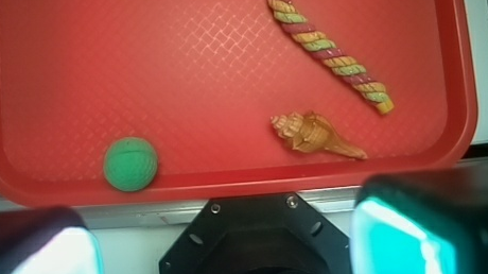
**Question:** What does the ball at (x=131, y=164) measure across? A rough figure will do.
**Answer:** Maybe 4cm.

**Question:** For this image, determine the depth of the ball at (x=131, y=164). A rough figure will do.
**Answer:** Its depth is about 24cm.

